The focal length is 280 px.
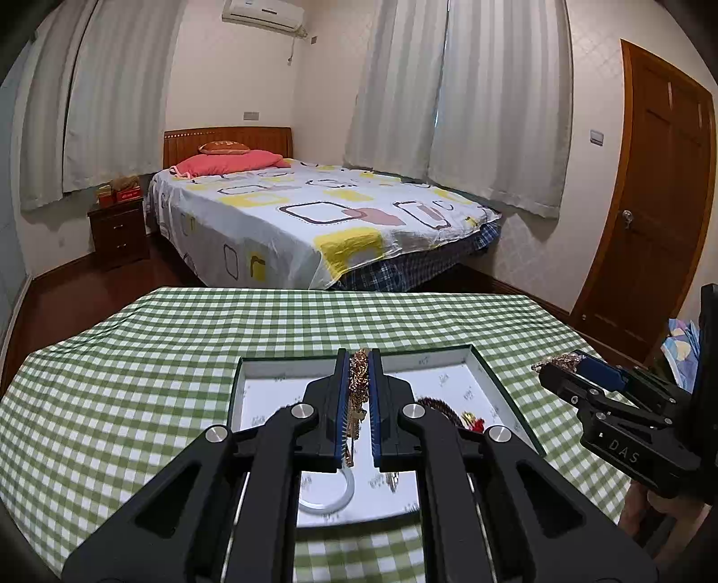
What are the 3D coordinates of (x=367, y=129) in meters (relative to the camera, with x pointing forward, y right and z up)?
(1.893, 0.072, 1.242)

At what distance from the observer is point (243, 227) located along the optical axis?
2.445ft

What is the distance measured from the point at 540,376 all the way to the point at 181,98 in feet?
8.927

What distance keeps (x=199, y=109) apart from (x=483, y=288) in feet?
8.871

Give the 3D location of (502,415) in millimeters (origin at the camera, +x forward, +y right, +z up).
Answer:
(298, 188, -165)

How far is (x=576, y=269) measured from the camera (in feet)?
4.350

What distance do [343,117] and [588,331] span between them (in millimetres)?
2546

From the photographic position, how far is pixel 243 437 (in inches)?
2.72

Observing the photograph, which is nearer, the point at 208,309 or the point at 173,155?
the point at 208,309

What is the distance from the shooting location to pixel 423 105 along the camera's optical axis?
1.530m

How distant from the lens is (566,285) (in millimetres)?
1401

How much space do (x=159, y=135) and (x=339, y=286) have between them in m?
2.122

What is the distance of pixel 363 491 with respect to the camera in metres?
0.216

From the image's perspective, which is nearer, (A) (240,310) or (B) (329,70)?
(A) (240,310)

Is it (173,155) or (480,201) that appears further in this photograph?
(173,155)

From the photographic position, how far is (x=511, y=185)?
141.4 cm

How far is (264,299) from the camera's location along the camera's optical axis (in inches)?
20.99

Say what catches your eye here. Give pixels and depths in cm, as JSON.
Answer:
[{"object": "green checked tablecloth", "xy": [134, 358], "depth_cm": 30.7}, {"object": "bed", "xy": [313, 215], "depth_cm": 76.9}]
